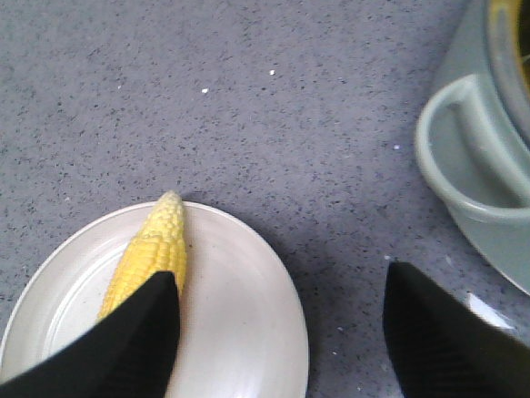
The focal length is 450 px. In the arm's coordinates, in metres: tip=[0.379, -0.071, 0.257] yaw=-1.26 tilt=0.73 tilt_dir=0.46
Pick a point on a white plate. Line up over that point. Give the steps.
White plate: pixel (243, 352)
Going straight down, the gripper lands at: (312, 324)
Offset right in the image: about -0.044 m
Offset up in the image: about -0.016 m
Image right, in the arm's axes = (cos(yaw), sin(yaw)) = (cos(-1.26), sin(-1.26)) = (0.306, -0.952)
Image up, in the arm's axes = (-sin(yaw), cos(yaw)) = (0.952, 0.306)
Move = offset right * image right + offset up * image up = -0.044 * (0.306, -0.952) + (-0.016) * (0.952, 0.306) = (-0.029, 0.037) m
Target = tip + move = (0.379, -0.071) + (-0.029, 0.037) = (0.350, -0.034) m
Length of the move = sqrt((-0.029)^2 + 0.037^2) = 0.047 m
Lined up already (within 0.02 m)? 0.047 >= 0.02, so no
